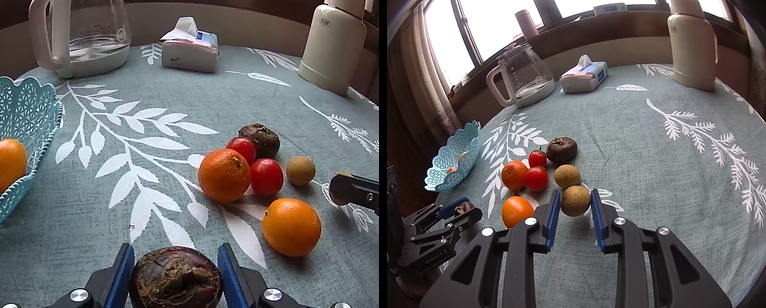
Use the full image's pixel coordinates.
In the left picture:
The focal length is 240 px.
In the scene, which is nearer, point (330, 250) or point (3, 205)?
point (3, 205)

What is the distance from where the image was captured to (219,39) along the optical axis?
613 mm

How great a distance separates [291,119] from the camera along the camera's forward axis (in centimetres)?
29.8

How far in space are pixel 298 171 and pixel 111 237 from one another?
0.158 metres

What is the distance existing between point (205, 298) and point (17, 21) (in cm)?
68.0

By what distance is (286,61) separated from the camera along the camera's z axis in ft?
1.760

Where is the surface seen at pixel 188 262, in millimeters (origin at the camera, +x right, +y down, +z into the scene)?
(0, 47, 97)

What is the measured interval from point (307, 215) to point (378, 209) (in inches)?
2.11

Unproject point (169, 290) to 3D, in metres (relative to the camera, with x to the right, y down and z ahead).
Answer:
(-0.008, 0.056, 0.087)

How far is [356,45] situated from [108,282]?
55.5 centimetres

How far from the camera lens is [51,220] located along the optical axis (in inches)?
5.76

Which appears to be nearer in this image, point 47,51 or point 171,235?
point 171,235

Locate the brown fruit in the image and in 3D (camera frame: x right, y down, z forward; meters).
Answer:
(341, 202), at (0.122, 0.034, 0.161)

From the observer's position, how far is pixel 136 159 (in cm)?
20.6

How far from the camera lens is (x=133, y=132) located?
0.771 feet

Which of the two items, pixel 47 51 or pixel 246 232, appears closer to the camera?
pixel 246 232

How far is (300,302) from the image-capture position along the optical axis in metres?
0.116

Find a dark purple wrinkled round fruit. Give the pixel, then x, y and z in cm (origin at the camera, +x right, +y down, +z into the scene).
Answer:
(176, 294), at (-0.5, 5.8, 8.7)

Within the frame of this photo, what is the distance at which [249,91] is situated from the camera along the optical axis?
13.26 inches
